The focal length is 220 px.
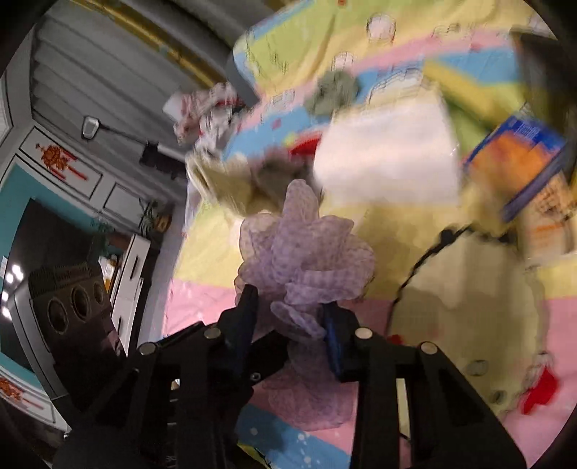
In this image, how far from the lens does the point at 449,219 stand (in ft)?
0.449

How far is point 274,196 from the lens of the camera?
0.207 metres

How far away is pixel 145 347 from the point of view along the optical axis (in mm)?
61

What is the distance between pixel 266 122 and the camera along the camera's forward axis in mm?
437

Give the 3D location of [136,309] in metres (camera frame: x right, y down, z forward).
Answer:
(-1.443, 0.690, 1.634)

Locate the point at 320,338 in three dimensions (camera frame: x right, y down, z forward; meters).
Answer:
(0.014, 0.047, 0.093)

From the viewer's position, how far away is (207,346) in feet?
0.218

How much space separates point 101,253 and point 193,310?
2.068 m

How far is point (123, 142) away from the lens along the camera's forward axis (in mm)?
1324

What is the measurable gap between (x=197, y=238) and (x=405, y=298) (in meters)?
0.358

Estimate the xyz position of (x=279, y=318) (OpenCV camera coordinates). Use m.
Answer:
(-0.005, 0.039, 0.099)

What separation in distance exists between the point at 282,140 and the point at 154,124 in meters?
1.391

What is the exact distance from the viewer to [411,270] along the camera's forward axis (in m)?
0.144

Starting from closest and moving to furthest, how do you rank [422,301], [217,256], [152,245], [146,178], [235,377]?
[235,377], [422,301], [217,256], [146,178], [152,245]

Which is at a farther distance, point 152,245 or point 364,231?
point 152,245

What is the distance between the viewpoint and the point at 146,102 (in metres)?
1.015

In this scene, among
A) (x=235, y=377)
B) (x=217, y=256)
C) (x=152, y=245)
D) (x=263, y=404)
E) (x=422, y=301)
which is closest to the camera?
(x=235, y=377)

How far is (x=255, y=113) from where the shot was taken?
0.509 m

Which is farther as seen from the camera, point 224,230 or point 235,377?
point 224,230

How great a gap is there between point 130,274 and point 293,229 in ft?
7.093

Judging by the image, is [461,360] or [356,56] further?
[356,56]

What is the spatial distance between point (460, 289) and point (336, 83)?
321 millimetres

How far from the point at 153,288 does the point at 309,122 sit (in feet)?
6.726
